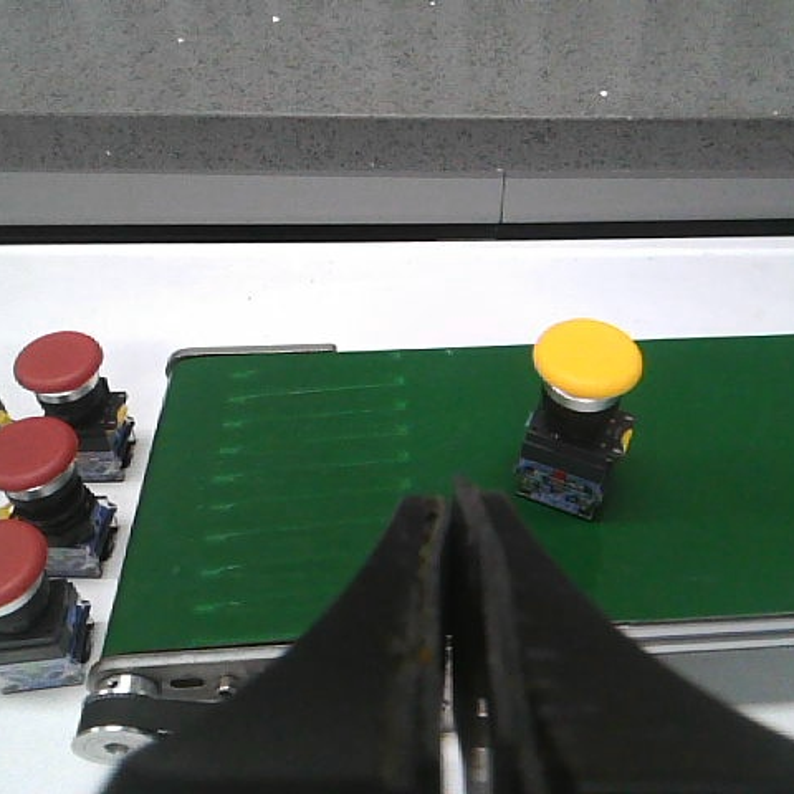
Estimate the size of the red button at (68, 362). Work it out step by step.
True size ≈ 3.7 cm
Edge pixels: (15, 362), (101, 362)
Size in pixels = 101 - 15 = 86 px
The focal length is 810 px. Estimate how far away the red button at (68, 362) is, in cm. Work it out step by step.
Depth = focal length * true size / size in pixels = 810 * 3.7 / 86 = 34.8 cm
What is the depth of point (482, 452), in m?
0.35
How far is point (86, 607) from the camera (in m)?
0.35
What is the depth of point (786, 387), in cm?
37.8
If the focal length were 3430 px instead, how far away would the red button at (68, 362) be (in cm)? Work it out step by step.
Depth = focal length * true size / size in pixels = 3430 * 3.7 / 86 = 147.6 cm
